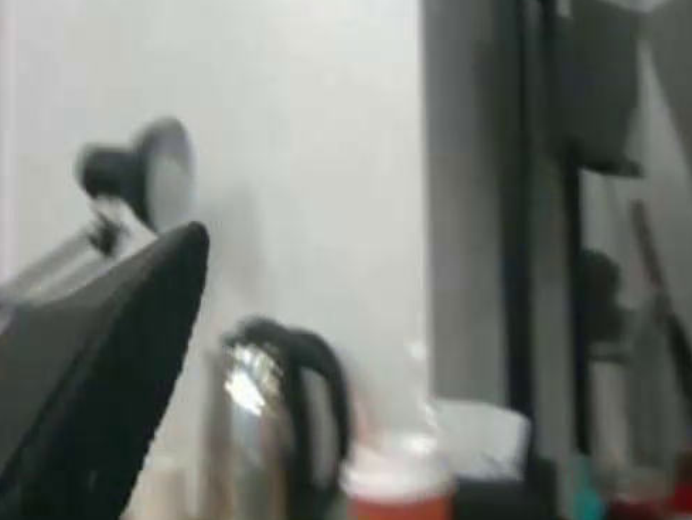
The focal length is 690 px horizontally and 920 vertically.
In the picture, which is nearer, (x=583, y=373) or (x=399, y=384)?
(x=399, y=384)

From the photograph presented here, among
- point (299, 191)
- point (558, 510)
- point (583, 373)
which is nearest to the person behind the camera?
point (558, 510)

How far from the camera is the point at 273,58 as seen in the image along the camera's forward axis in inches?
42.31

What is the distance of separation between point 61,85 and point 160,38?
23.0cm

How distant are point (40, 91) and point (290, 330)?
2.145ft

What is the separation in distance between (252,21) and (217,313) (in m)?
0.352

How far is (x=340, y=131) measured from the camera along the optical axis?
1022 mm

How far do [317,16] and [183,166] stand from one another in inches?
10.25

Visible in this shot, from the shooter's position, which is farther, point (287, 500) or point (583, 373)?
point (583, 373)

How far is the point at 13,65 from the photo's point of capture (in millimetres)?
1341

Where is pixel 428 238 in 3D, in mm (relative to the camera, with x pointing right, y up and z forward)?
(118, 22, 968)

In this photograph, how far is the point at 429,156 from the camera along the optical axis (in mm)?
973

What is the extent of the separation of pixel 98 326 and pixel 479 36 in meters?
1.101

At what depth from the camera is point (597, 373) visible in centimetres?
196.9

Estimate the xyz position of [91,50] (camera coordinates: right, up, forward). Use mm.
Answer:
(-445, 279, 1251)

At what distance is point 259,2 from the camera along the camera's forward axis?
3.559 feet

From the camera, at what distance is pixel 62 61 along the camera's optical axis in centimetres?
128.4

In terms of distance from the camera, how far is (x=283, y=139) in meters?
1.070

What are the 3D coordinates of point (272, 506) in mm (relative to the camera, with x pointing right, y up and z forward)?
(-92, -241, 949)

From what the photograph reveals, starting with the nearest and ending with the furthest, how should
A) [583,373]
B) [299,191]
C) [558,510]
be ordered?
[558,510] → [299,191] → [583,373]

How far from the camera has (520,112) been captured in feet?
3.358

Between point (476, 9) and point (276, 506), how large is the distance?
0.659 meters
